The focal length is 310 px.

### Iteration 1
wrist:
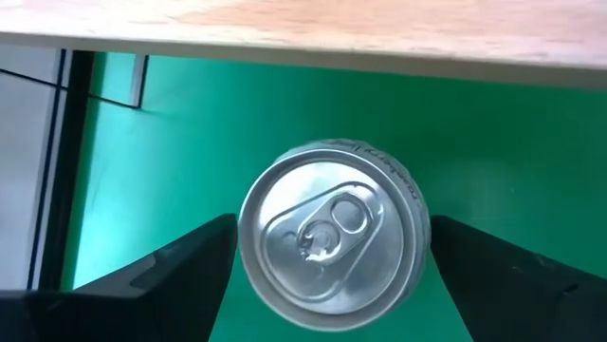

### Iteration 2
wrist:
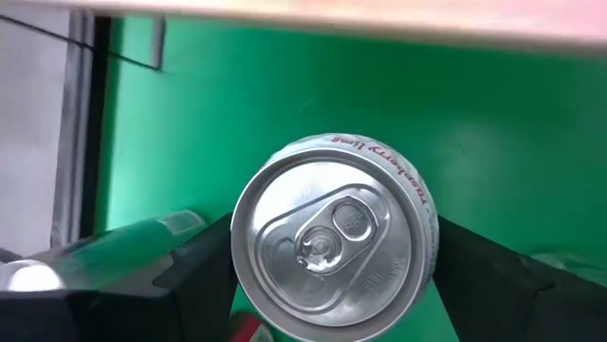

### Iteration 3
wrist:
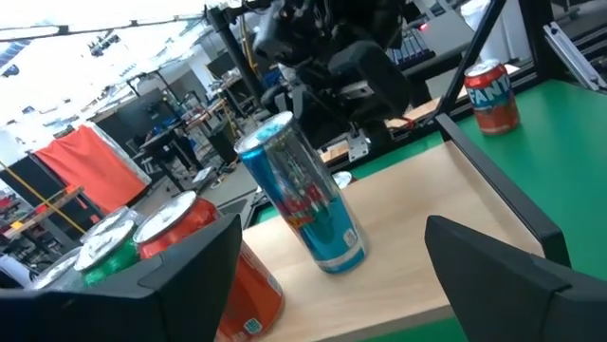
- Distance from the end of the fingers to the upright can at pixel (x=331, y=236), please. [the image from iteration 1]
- 27mm
